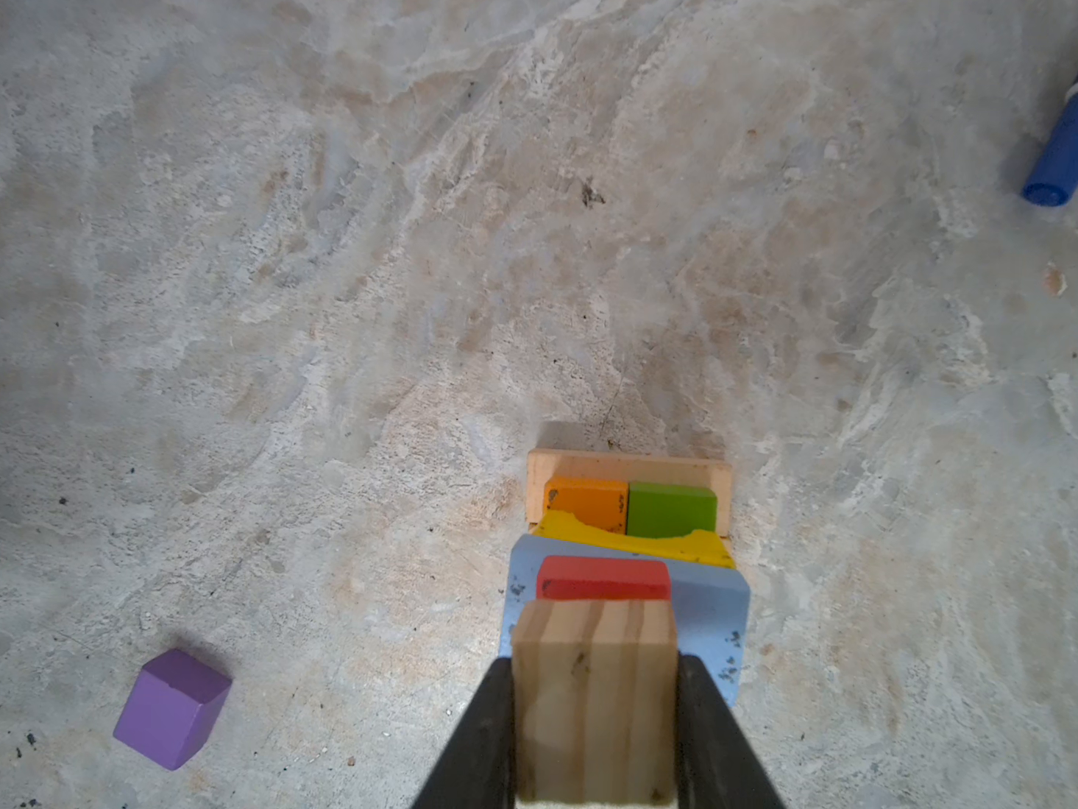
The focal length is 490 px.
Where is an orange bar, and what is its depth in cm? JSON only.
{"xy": [586, 505], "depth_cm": 16.7}
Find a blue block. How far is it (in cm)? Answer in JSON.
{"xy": [713, 606], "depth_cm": 12.1}
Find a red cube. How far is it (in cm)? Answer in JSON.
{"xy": [605, 580], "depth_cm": 11.2}
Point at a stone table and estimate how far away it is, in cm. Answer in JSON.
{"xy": [373, 232], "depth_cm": 19.8}
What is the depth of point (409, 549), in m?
0.20
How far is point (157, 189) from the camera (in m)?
0.20
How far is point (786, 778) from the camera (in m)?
0.20
